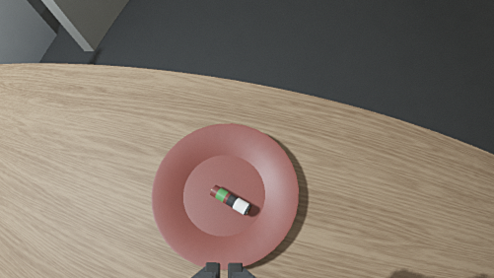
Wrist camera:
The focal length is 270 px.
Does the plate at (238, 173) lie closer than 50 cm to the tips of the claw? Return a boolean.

True

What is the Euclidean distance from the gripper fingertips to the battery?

18.0 cm

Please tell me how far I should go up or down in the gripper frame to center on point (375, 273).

Down 11.5 cm

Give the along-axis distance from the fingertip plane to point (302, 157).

21.1 cm

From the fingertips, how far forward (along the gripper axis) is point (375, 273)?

10.9 cm

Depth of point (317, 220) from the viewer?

31.1 cm

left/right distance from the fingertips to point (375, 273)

Right 17.7 cm

